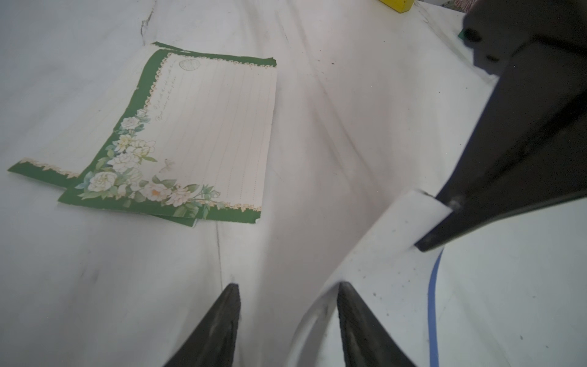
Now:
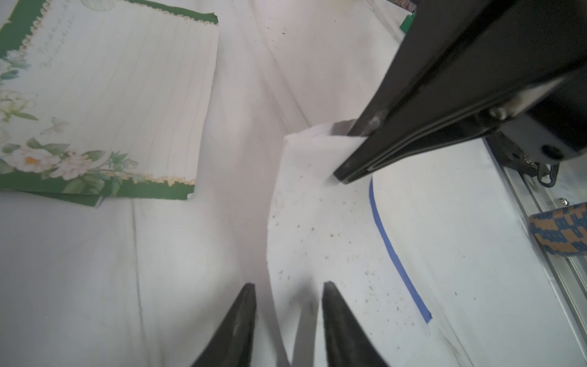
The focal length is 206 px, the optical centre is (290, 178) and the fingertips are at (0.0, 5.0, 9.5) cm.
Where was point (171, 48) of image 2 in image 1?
[241, 94]
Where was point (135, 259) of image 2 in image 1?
[219, 270]
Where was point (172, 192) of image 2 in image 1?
[244, 216]
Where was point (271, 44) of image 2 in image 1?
[321, 76]
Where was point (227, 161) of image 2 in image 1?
[285, 190]
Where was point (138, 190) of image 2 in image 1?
[220, 215]
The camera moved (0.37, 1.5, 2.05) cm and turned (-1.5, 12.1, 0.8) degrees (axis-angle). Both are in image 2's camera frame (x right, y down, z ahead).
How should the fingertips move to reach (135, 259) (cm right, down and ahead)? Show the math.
Same point in image 1: (219, 270)
Lens distortion: small
With the camera's turn undone = (219, 270) rotated by (1.5, -12.1, -0.8) degrees = (168, 274)
Shift in x = 168 - 135 = 33 px
Pixels from centre = 168 - 290 = -122 px
Depth = (focal length * move right - pixels from centre * move ahead) / shift = (206 * 0.37 - (-122) * 2.05) / 33 = (76.22 - (-250.1)) / 33 = 326.32 / 33 = 9.9 cm
Right of the camera: about -7.5 cm
Down from the camera: about 3.6 cm
Offset = (right, down, depth) - fingertips = (-7.5, 3.6, 9.9) - (0.0, 5.0, 9.5) = (-7.5, -1.4, 0.4) cm
Between the fingers? no
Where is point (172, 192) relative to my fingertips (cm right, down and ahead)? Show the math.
Same point in image 1: (244, 216)
Lens distortion: small
With the camera's turn undone = (244, 216) rotated by (1.5, -12.1, -0.8) degrees = (196, 214)
Shift in x = 196 - 172 = 24 px
Pixels from centre = 196 - 290 = -94 px
Depth = (focal length * move right - pixels from centre * move ahead) / shift = (206 * 0.37 - (-94) * 2.05) / 24 = (76.22 - (-192.7)) / 24 = 268.92 / 24 = 11.2 cm
Right of the camera = (x - centre x) * depth / focal length = (172 - 290) * 11.2 / 206 = -6.4 cm
Down from the camera = (y - centre y) * depth / focal length = (192 - 178) * 11.2 / 206 = 0.8 cm
Offset = (right, down, depth) - fingertips = (-6.4, 0.8, 11.2) - (0.0, 5.0, 9.5) = (-6.4, -4.2, 1.7) cm
Between the fingers? no
